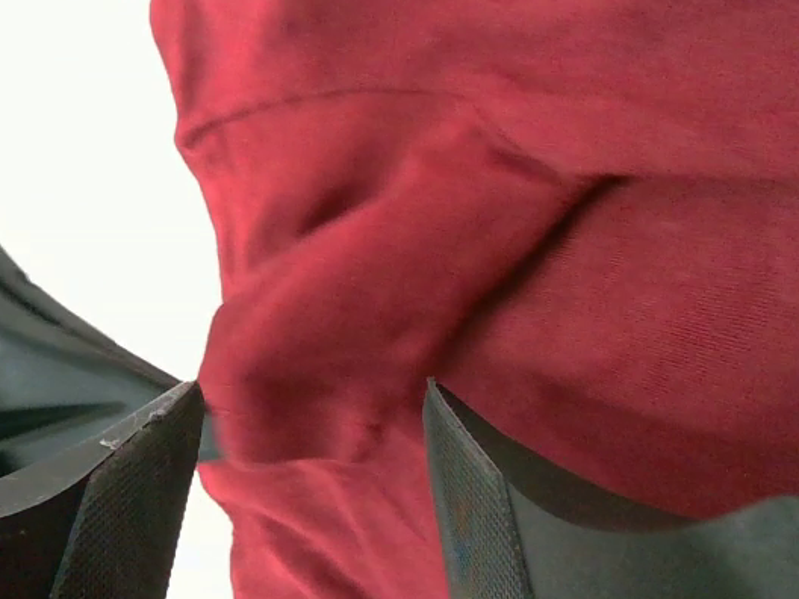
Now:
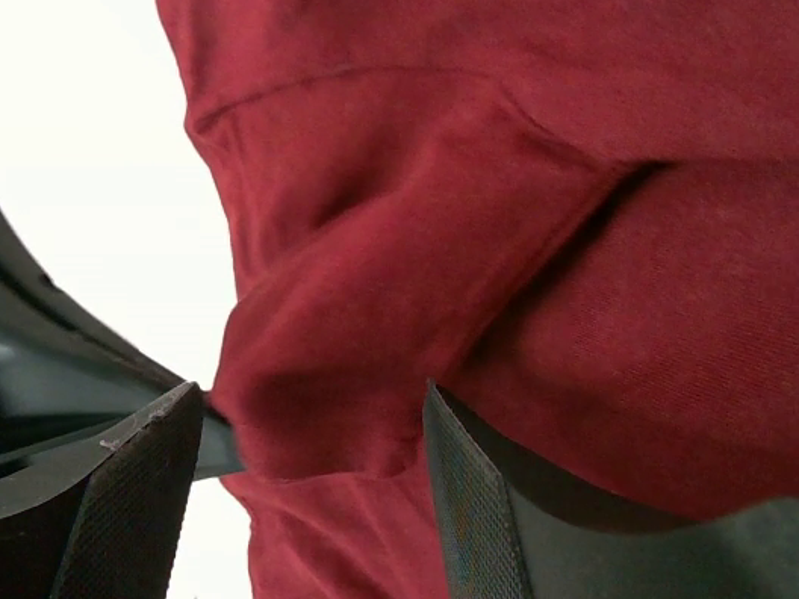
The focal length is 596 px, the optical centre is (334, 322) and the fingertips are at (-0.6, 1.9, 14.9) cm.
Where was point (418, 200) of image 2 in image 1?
[397, 208]
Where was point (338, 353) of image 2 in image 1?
[316, 345]
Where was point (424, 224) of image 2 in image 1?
[402, 230]
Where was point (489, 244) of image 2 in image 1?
[461, 247]
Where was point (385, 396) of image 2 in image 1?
[359, 385]
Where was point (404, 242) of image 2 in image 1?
[383, 246]
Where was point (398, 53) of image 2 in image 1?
[381, 76]
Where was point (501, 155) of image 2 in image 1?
[475, 168]
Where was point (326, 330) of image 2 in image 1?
[306, 325]
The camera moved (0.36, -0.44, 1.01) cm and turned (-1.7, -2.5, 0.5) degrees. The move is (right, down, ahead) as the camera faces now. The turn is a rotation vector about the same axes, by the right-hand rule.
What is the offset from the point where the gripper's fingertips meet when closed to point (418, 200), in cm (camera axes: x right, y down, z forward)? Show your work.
In image 1: (397, 208)
Lens distortion: small, but the point shifts too little to triangulate reliably
Estimated depth: about 14.4 cm
Right of the camera = (x - centre x) * depth / focal length = (418 - 334) * 14.4 / 596 = 2.0 cm
Down from the camera = (y - centre y) * depth / focal length = (200 - 322) * 14.4 / 596 = -2.9 cm
From the fingertips = (right, down, depth) - fingertips = (2.0, -2.9, 14.4) - (-0.6, 1.9, 14.9) = (2.6, -4.8, -0.5) cm
Would the fingertips close on that exact spot? no
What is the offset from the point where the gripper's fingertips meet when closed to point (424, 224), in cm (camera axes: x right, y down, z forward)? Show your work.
In image 1: (402, 230)
Lens distortion: small, but the point shifts too little to triangulate reliably
Estimated depth: about 14.2 cm
Right of the camera = (x - centre x) * depth / focal length = (424 - 334) * 14.2 / 596 = 2.1 cm
Down from the camera = (y - centre y) * depth / focal length = (224 - 322) * 14.2 / 596 = -2.3 cm
From the fingertips = (right, down, depth) - fingertips = (2.1, -2.3, 14.2) - (-0.6, 1.9, 14.9) = (2.7, -4.2, -0.7) cm
Would the fingertips close on that exact spot? no
